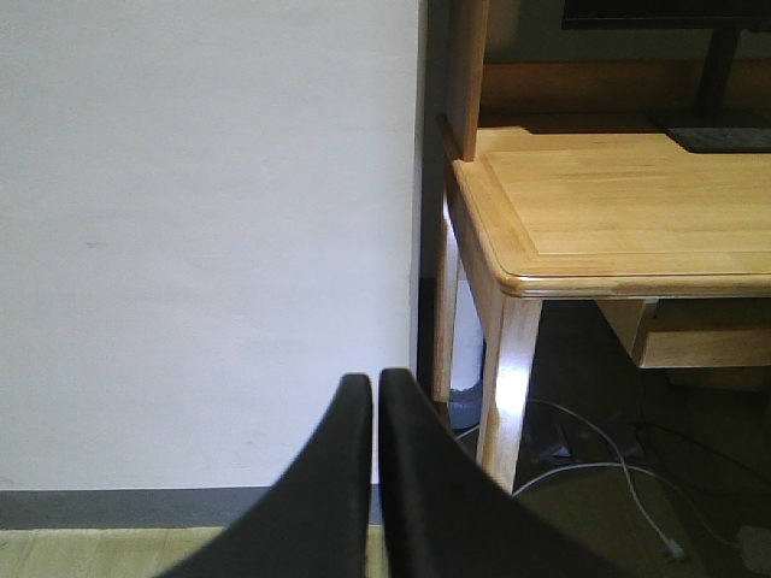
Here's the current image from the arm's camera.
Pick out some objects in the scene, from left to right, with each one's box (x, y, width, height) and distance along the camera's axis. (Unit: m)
1. white cylindrical object: [451, 279, 32, 112], 1.244 m
2. white power cable: [529, 399, 158, 162], 1.106 m

